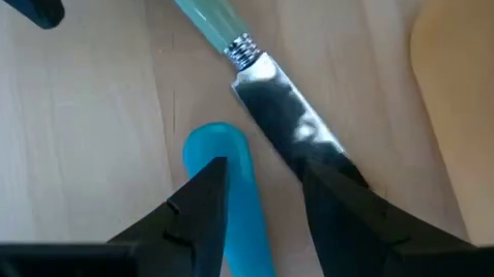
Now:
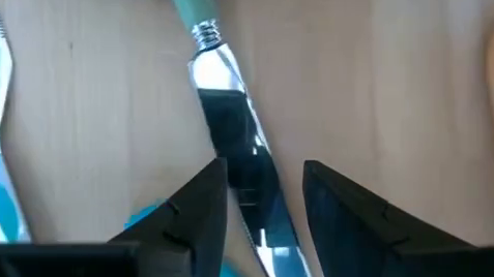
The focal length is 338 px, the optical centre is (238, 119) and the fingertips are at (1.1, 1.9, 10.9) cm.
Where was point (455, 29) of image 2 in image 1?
[374, 31]
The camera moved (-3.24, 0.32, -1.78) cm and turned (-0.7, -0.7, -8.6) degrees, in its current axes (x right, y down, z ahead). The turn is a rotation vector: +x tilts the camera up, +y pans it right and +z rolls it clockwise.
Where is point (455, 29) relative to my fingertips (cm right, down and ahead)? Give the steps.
Match in image 1: (374, 31)
Lens distortion: small
With the camera's turn undone = (374, 31) rotated by (0.7, 0.7, 8.6) degrees = (391, 48)
Shift in x = 391 − 455 = -64 px
Pixels from centre = 391 − 238 = 153 px
Depth = (focal length × move right − pixels from centre × move ahead) ÷ shift = (338 × (-3.24) − 153 × (-1.78)) ÷ (-64) = (-1095.12 − (-272.34)) ÷ (-64) = -822.78 ÷ (-64) = 12.9 cm
Right of the camera = (x − centre x) × depth ÷ focal length = (455 − 238) × 12.9 ÷ 338 = 8.3 cm
Down from the camera = (y − centre y) × depth ÷ focal length = (29 − 119) × 12.9 ÷ 338 = -3.4 cm
From the fingertips = (right, down, depth) − fingertips = (8.3, -3.4, 12.9) − (1.1, 1.9, 10.9) = (7.2, -5.3, 2.0) cm
Between the fingers? no
